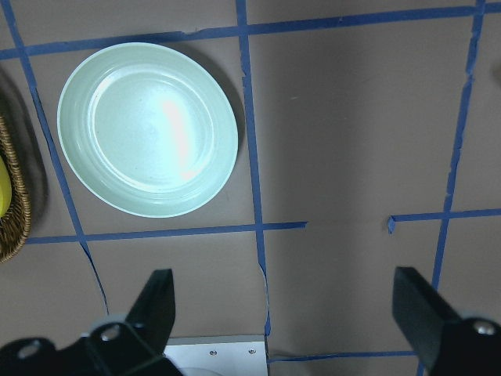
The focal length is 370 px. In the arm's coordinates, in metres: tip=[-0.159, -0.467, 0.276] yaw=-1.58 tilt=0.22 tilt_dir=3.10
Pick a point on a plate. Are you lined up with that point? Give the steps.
Plate: pixel (146, 125)
Going straight down, the gripper lands at: (272, 120)
Offset right in the image ≈ -0.141 m
Offset up in the image ≈ -0.001 m
Image right, in the arm's axes = (cos(yaw), sin(yaw)) = (cos(-1.58), sin(-1.58)) = (-0.009, -1.000)
Image up, in the arm's axes = (-sin(yaw), cos(yaw)) = (1.000, -0.009)
Move = offset right × image right + offset up × image up = -0.141 × (-0.009, -1.000) + (-0.001) × (1.000, -0.009) = (0.000, 0.141) m
Goal = tip + move = (-0.159, -0.467) + (0.000, 0.141) = (-0.159, -0.326) m
Length of the move = √(0.000² + 0.141²) = 0.141 m
Lined up (within 0.02 m)? 0.141 ≥ 0.02, so no
